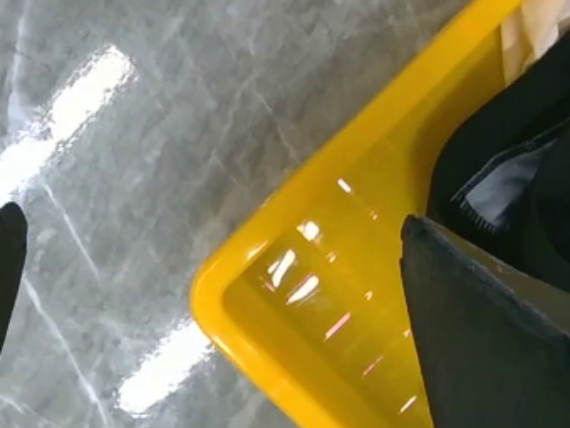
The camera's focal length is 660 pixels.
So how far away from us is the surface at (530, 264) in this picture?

269 millimeters

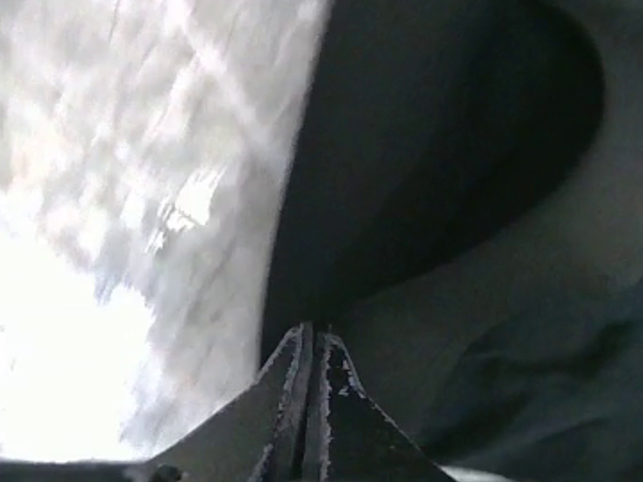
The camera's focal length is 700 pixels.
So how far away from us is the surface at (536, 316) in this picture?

160 millimeters

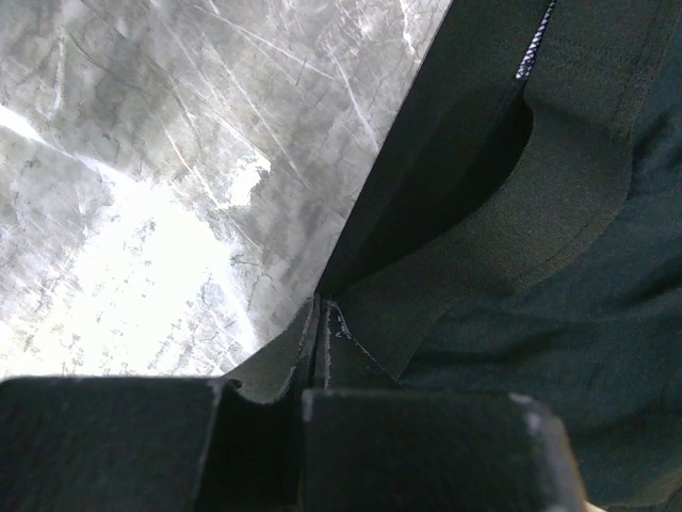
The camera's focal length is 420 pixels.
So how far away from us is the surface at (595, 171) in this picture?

144 millimeters

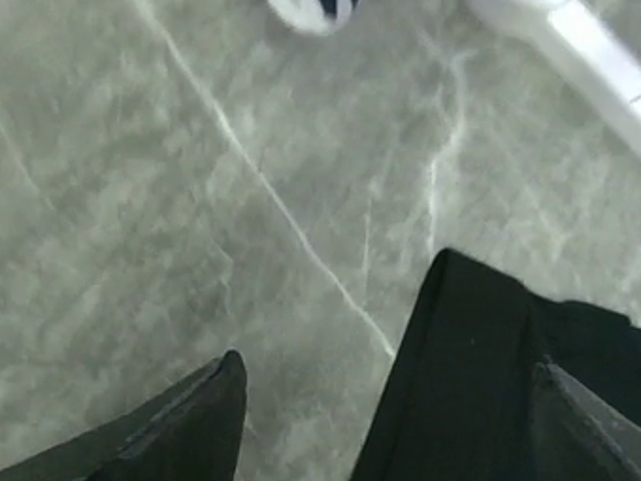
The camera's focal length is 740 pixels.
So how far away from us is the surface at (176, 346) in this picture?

272 millimeters

